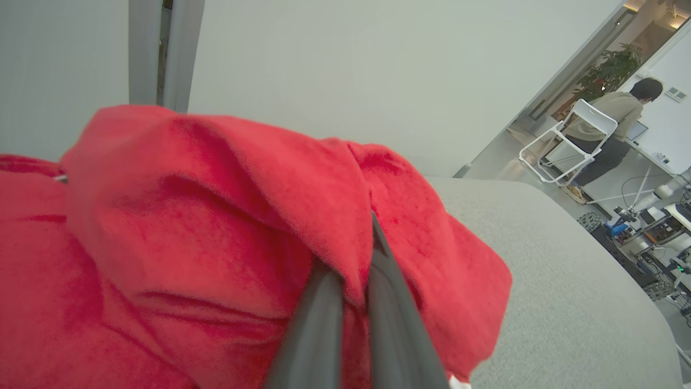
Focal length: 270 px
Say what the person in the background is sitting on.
The person is sitting on a white chair.
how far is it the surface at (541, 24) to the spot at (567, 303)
26.2 in
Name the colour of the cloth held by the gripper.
The cloth is red.
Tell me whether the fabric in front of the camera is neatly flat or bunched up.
The fabric is bunched up.
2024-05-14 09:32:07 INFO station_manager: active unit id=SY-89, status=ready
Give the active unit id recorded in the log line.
The active unit id is SY-89.
